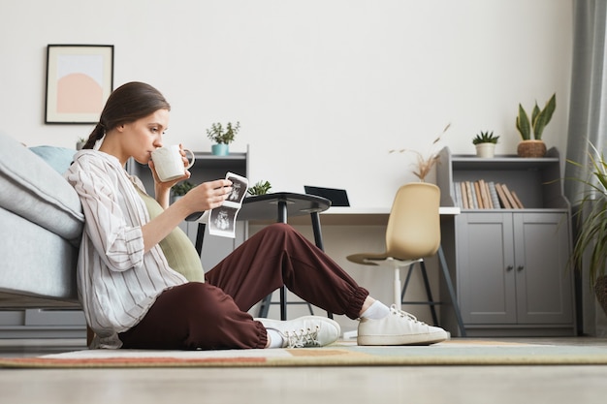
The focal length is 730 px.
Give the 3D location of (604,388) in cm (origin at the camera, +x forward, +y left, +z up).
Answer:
(82, -34, -21)

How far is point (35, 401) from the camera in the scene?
0.72m

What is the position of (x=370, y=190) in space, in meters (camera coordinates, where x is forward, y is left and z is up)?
(4.93, -0.45, 0.08)

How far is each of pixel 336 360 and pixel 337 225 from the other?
144 inches

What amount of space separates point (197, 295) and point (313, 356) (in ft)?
1.28

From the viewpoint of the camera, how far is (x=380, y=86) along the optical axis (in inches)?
199

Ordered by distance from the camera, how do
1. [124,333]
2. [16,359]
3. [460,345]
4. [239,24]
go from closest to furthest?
[16,359]
[124,333]
[460,345]
[239,24]

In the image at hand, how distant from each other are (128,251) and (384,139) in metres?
3.47

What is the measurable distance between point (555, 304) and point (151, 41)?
10.3 ft

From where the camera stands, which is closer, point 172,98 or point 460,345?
point 460,345

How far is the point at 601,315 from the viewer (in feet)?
13.9

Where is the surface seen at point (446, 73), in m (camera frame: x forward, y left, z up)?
(5.07, -0.99, 0.89)

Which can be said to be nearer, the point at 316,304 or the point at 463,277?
the point at 316,304

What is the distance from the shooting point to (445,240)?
4637 mm

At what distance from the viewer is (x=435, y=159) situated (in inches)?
193

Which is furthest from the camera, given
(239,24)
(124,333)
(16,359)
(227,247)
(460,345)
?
(239,24)

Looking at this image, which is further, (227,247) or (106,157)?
(227,247)

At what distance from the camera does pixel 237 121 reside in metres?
4.96

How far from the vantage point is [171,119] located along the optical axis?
16.3ft

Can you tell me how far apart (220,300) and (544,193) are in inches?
147

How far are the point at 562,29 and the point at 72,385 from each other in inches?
192

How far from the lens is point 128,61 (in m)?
5.03

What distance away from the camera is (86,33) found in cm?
505
